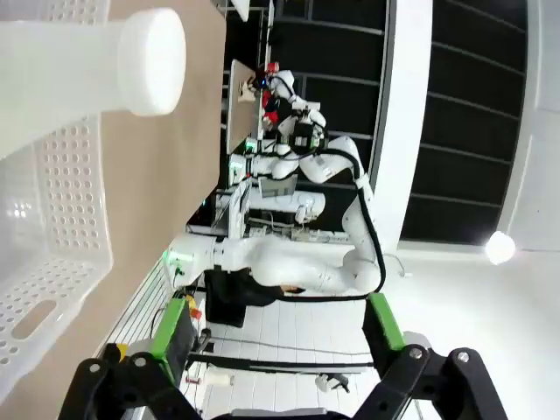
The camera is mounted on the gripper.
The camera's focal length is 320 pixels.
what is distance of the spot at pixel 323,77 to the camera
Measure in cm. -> around 422.9 centimetres
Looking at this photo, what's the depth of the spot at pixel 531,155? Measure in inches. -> around 153.4 inches
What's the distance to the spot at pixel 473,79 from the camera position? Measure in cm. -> around 389.1 centimetres
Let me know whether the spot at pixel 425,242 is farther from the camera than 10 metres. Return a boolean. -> false
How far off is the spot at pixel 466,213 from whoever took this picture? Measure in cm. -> around 482.1 centimetres
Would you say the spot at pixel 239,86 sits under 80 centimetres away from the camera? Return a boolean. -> false
